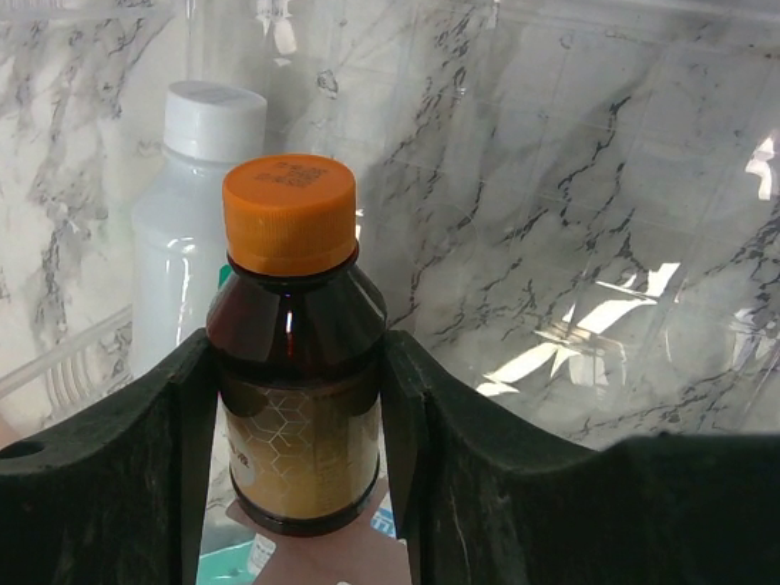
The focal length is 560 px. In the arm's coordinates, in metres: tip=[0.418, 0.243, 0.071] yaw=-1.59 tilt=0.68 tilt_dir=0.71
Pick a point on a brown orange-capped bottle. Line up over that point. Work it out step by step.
Brown orange-capped bottle: at (293, 283)
Where the gripper would land: (301, 340)
Offset right in the picture ~ 0.010 m
Offset up in the picture ~ 0.027 m
Picture right, in the arm's axes = (cos(yaw), sin(yaw)) = (cos(-1.59), sin(-1.59)) = (-0.019, -1.000)
Picture up, in the arm's axes = (-sin(yaw), cos(yaw)) = (1.000, -0.019)
Move = offset right * picture right + offset up * picture up = 0.010 * (-0.019, -1.000) + 0.027 * (1.000, -0.019) = (0.027, -0.011) m
New position = tip + move = (0.418, 0.243) + (0.027, -0.011) = (0.445, 0.232) m
Length of the move = sqrt(0.027**2 + (-0.011)**2) = 0.029 m
Lined up before moving (within 0.02 m)? 0.029 >= 0.02, so no
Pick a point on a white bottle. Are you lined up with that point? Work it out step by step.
White bottle: at (190, 241)
Where the gripper would land: (301, 340)
Offset right in the picture ~ -0.038 m
Offset up in the picture ~ 0.020 m
Picture right, in the arm's axes = (cos(yaw), sin(yaw)) = (cos(-1.59), sin(-1.59)) = (-0.019, -1.000)
Picture up, in the arm's axes = (-sin(yaw), cos(yaw)) = (1.000, -0.019)
Move = offset right * picture right + offset up * picture up = -0.038 * (-0.019, -1.000) + 0.020 * (1.000, -0.019) = (0.021, 0.038) m
New position = tip + move = (0.418, 0.243) + (0.021, 0.038) = (0.439, 0.281) m
Length of the move = sqrt(0.021**2 + 0.038**2) = 0.043 m
Lined up (within 0.02 m)? 0.043 >= 0.02, so no
